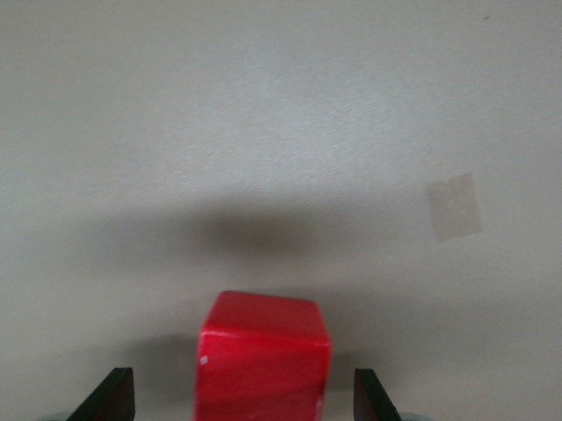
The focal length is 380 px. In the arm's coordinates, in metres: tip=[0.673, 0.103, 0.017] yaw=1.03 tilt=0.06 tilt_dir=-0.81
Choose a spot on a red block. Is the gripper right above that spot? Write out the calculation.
Red block: at (261, 372)
Where the gripper would land: (245, 377)
Error right in the image ≈ 0.008 m
Error up in the image ≈ 0.013 m
Image right, in the arm's axes = (cos(yaw), sin(yaw)) = (cos(1.03), sin(1.03)) = (0.515, 0.857)
Image up, in the arm's axes = (-sin(yaw), cos(yaw)) = (-0.857, 0.515)
Move = error right * image right + error up * image up = 0.008 * (0.515, 0.857) + 0.013 * (-0.857, 0.515) = (-0.007, 0.014) m
Goal = tip + move = (0.673, 0.103) + (-0.007, 0.014) = (0.666, 0.117) m
Length of the move = sqrt((-0.007)^2 + 0.014^2) = 0.016 m
Lined up (within 0.02 m)? 0.016 < 0.02, so yes
